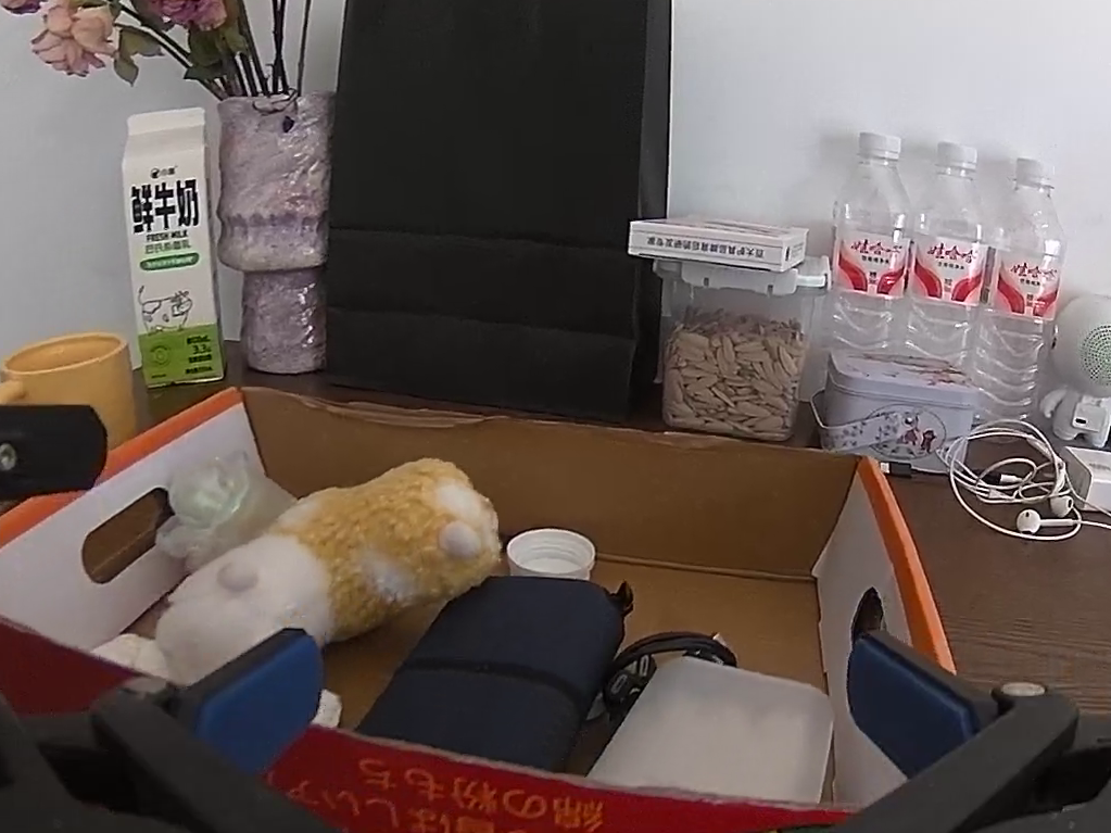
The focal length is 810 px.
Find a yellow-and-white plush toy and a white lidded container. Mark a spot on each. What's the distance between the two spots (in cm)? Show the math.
Yellow-and-white plush toy: at (358, 557), depth ≈ 28.4 cm
White lidded container: at (723, 732), depth ≈ 22.6 cm
Offset in the image plane ≈ 13.1 cm
Depth offset = 28.4 - 22.6 = 5.8 cm
Distance = √(offset in the image plane² + depth offset²) = √(13.1² + 5.8²) = 14.3 cm
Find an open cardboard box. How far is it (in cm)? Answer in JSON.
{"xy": [891, 532], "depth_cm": 28.8}
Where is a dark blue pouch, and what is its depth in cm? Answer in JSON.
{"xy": [505, 666], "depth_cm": 25.6}
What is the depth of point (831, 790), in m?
0.25
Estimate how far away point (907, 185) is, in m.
0.56
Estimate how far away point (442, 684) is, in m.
0.25
